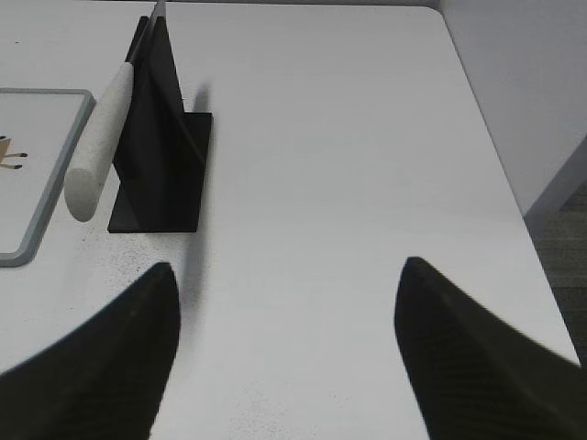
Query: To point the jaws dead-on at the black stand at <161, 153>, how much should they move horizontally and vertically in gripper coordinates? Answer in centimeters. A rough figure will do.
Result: left: 11, down: 5
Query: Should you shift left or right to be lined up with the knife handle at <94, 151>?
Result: left
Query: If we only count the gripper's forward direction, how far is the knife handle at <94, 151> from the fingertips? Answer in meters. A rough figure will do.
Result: 0.16
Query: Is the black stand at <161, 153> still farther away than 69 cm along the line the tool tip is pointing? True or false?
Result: false
